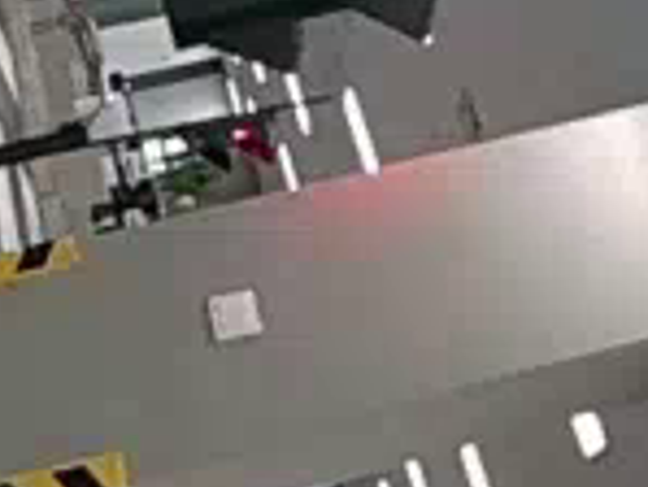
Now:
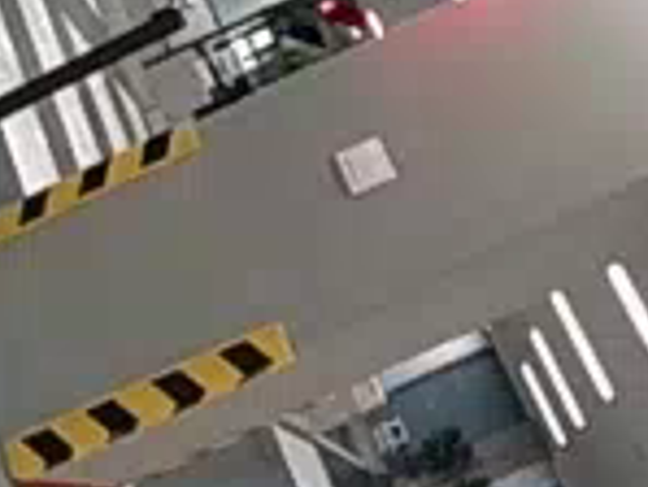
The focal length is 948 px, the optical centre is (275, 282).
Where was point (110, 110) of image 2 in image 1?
[7, 198]
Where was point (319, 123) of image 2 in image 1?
[200, 265]
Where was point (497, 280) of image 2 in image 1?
[342, 447]
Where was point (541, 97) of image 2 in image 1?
[411, 284]
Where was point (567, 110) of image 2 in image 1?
[432, 301]
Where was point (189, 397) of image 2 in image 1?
out of view
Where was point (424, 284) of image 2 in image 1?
[269, 442]
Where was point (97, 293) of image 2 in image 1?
out of view
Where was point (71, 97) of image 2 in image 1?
out of view
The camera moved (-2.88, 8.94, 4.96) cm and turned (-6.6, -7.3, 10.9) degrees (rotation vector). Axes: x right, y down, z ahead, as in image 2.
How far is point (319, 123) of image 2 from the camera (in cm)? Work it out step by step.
Match in image 1: (200, 265)
Lens distortion: small
Without the rotation = (200, 265) rotated by (6.6, 7.3, -10.9) degrees = (308, 159)
Disparity in y = 159 − 123 = 36 px
Pixels from centre = 159 − 282 = -123 px
Depth = (focal length × move down − pixels from centre × move ahead) ÷ disparity = (948 × 8.94 − (-123) × 4.96) ÷ 36 = (8475.12 − (-610.08)) ÷ 36 = 9085.2 ÷ 36 = 252.4 cm
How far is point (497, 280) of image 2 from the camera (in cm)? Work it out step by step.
Match in image 1: (342, 447)
Lens distortion: small
Without the rotation = (342, 447) rotated by (6.6, 7.3, -10.9) degrees = (483, 312)
Disparity in y = 312 − 280 = 32 px
Pixels from centre = 312 − 282 = 30 px
Depth = (focal length × move down − pixels from centre × move ahead) ÷ disparity = (948 × 8.94 − 30 × 4.96) ÷ 32 = (8475.12 − 148.8) ÷ 32 = 8326.32 ÷ 32 = 260.2 cm
